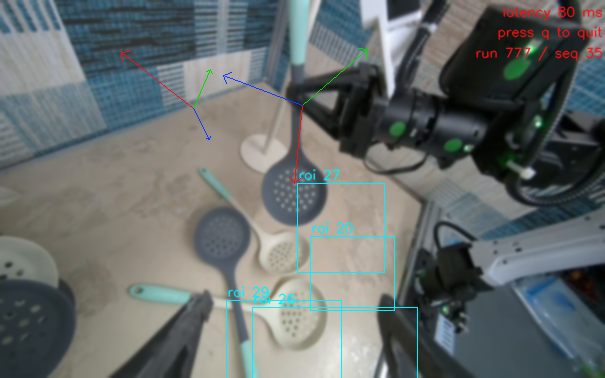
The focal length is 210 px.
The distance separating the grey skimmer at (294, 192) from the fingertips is 0.25 meters.
